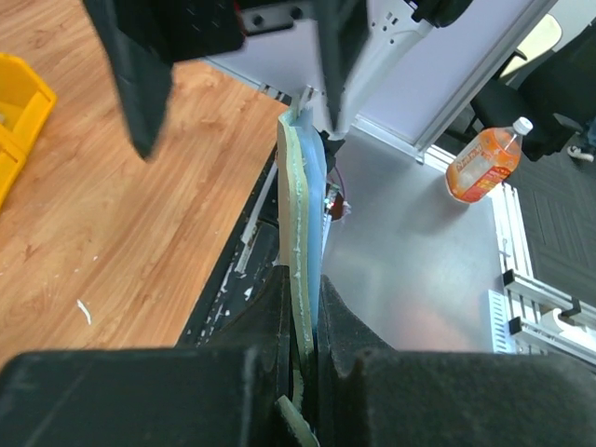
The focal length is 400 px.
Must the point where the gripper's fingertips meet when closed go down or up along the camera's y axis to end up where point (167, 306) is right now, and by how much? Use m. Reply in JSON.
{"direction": "down", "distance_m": 0.084}

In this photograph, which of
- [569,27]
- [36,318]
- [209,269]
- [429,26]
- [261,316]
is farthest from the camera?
[569,27]

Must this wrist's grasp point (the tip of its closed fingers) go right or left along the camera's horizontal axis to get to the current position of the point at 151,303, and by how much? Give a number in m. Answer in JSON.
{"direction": "left", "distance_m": 0.185}

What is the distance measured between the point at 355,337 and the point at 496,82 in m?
2.71

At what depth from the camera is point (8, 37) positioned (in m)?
0.66

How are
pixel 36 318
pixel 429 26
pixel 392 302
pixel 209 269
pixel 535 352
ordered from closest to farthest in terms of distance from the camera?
1. pixel 36 318
2. pixel 429 26
3. pixel 209 269
4. pixel 392 302
5. pixel 535 352

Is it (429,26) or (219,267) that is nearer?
(429,26)

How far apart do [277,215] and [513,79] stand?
238.8 cm

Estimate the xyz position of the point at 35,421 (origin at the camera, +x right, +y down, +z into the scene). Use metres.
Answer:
(-0.020, 0.015, 0.031)

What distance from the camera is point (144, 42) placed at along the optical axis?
0.17 metres

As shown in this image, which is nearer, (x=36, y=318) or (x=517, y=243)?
(x=36, y=318)

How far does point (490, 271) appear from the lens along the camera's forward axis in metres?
0.79

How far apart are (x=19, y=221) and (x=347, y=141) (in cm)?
59.5

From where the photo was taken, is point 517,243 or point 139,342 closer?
point 139,342

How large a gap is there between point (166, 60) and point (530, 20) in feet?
2.38

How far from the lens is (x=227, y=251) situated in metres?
0.58

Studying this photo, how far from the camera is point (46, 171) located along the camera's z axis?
1.792 feet

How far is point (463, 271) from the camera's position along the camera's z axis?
75.8cm

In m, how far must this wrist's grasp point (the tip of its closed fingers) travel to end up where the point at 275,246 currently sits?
0.48

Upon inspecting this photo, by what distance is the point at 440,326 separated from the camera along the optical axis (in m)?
0.66

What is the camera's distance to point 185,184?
623mm

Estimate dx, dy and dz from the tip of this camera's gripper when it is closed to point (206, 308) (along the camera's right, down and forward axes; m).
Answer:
(-0.122, 0.091, 0.375)

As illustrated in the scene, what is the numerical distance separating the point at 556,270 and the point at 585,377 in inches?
105.81

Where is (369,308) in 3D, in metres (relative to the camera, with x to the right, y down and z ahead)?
(0.111, 0.133, 0.625)

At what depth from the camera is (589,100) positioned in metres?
2.03

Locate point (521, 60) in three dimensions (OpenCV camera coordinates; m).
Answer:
(1.279, -0.932, 2.264)

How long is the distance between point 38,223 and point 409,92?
711 mm
